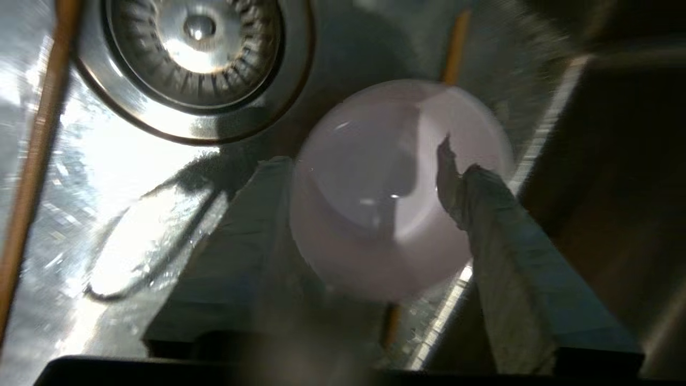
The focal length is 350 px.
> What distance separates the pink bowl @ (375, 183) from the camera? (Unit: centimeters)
The pink bowl @ (375, 183) sits about 23.4 centimeters away.
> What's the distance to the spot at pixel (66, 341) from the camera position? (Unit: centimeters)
About 19.6 centimeters from the camera.
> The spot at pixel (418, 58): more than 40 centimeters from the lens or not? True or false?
false
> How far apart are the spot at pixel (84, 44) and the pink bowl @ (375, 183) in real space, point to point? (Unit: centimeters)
The distance is about 17.5 centimeters.
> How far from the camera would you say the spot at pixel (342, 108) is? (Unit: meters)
Depth: 0.211 meters.
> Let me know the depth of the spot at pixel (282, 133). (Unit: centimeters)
Depth: 21.0 centimeters.
